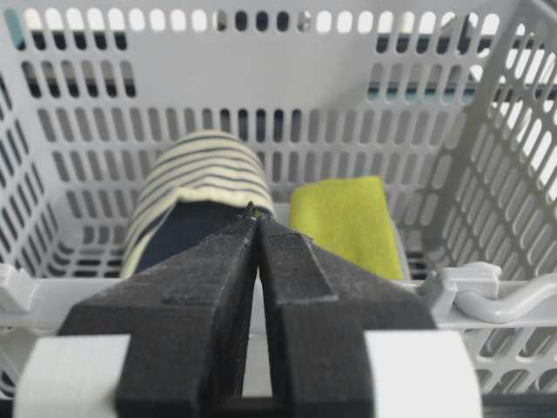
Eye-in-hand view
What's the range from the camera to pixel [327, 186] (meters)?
Approximately 0.457 m.
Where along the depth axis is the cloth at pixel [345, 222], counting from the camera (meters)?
The camera is 0.428 m from the cloth at pixel [345, 222].
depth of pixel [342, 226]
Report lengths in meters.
Roughly 0.425 m.
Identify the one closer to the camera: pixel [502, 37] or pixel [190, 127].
Pixel [502, 37] sits closer.
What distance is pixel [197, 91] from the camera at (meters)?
Around 0.479 m.
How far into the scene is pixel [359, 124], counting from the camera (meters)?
Close to 0.506 m.
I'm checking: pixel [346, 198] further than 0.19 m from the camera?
Yes.
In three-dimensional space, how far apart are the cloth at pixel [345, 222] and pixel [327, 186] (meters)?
approx 0.042 m
